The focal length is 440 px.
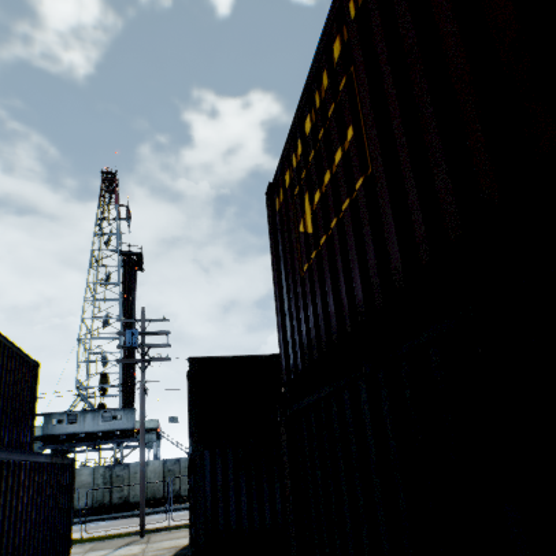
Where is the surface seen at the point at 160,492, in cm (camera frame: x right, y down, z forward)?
(-883, 1627, 3242)

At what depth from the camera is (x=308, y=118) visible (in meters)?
4.61

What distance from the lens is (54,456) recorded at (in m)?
9.66

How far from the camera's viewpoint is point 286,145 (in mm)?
5418

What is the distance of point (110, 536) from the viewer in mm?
18498

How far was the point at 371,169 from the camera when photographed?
3.17m

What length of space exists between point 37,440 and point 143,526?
23423 millimetres

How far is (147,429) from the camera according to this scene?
38486mm

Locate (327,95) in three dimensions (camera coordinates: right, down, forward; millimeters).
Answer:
(458, -1614, 4054)

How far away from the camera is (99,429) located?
3659 centimetres

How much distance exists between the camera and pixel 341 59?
12.3 ft

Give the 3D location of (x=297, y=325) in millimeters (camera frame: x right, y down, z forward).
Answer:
(234, 540, 4915)

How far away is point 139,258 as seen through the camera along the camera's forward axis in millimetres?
49629
